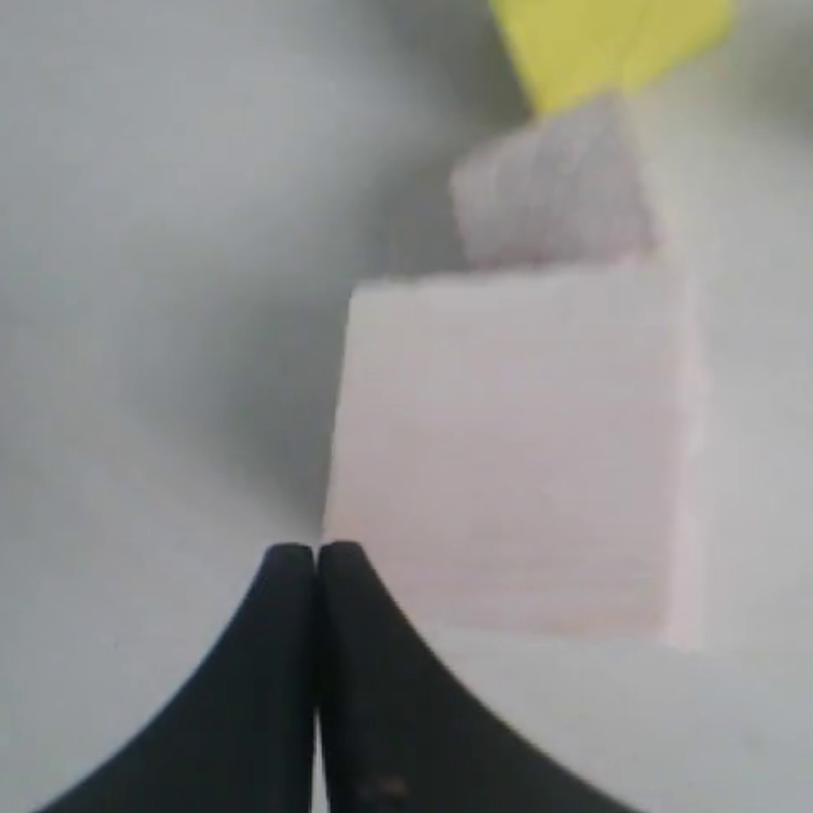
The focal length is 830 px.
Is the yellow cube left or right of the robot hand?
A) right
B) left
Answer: A)
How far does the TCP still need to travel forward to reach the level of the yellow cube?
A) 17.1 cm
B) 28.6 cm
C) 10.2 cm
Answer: A)
